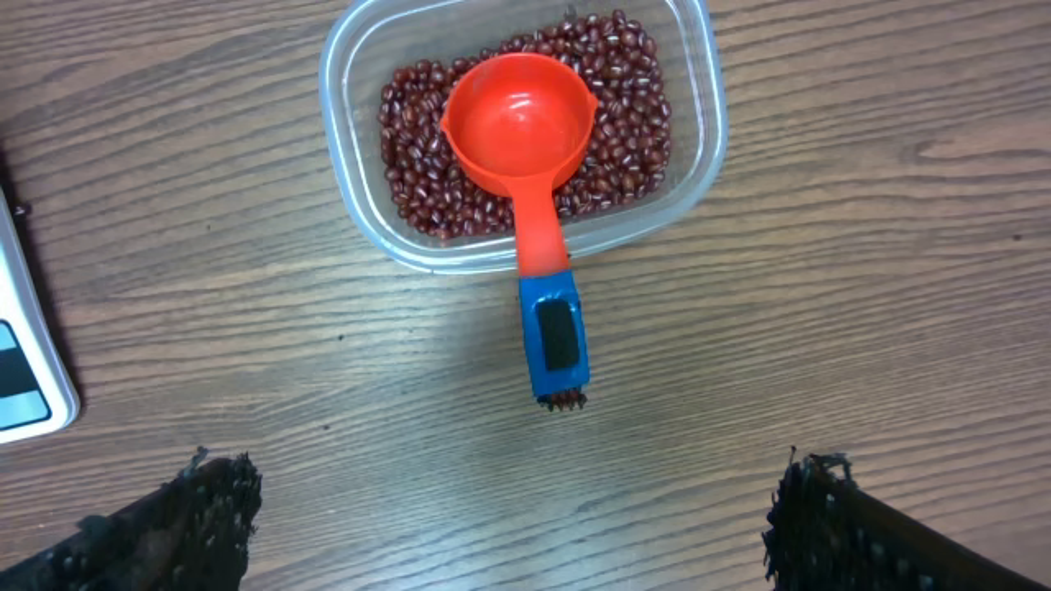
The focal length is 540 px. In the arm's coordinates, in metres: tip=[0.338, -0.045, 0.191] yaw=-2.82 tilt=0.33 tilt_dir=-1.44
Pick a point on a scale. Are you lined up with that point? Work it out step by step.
Scale: pixel (38, 394)
Where the gripper would land: (498, 319)
Offset right in the picture ≈ -0.234 m
Offset up in the picture ≈ -0.037 m
Picture right, in the arm's axes = (cos(yaw), sin(yaw)) = (cos(-2.82), sin(-2.82)) = (-0.949, -0.316)
Picture up, in the arm's axes = (-sin(yaw), cos(yaw)) = (0.316, -0.949)
Move = offset right × picture right + offset up × picture up = -0.234 × (-0.949, -0.316) + (-0.037) × (0.316, -0.949) = (0.210, 0.109) m
Target = tip + move = (0.338, -0.045) + (0.210, 0.109) = (0.548, 0.064) m
Length of the move = √(0.210² + 0.109²) = 0.237 m
Lined up (within 0.02 m)? 0.237 ≥ 0.02, so no
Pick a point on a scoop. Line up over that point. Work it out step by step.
Scoop: pixel (523, 104)
Where the gripper would land: (498, 319)
Offset right in the picture ≈ 0.010 m
Offset up in the picture ≈ 0.107 m
Picture right, in the arm's axes = (cos(yaw), sin(yaw)) = (cos(-2.82), sin(-2.82)) = (-0.949, -0.316)
Picture up, in the arm's axes = (-sin(yaw), cos(yaw)) = (0.316, -0.949)
Move = offset right × picture right + offset up × picture up = 0.010 × (-0.949, -0.316) + 0.107 × (0.316, -0.949) = (0.024, -0.105) m
Target = tip + move = (0.338, -0.045) + (0.024, -0.105) = (0.362, -0.150) m
Length of the move = √(0.024² + (-0.105)²) = 0.108 m
Lined up already (within 0.02 m)? 0.108 ≥ 0.02, so no
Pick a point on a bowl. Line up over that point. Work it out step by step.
Bowl: pixel (388, 33)
Where the gripper would land: (498, 319)
Offset right in the picture ≈ -0.048 m
Offset up in the picture ≈ 0.129 m
Picture right, in the arm's axes = (cos(yaw), sin(yaw)) = (cos(-2.82), sin(-2.82)) = (-0.949, -0.316)
Picture up, in the arm's axes = (-sin(yaw), cos(yaw)) = (0.316, -0.949)
Move = offset right × picture right + offset up × picture up = -0.048 × (-0.949, -0.316) + 0.129 × (0.316, -0.949) = (0.086, -0.107) m
Target = tip + move = (0.338, -0.045) + (0.086, -0.107) = (0.424, -0.152) m
Length of the move = √(0.086² + (-0.107)²) = 0.137 m
Lined up already (within 0.02 m)? 0.137 ≥ 0.02, so no
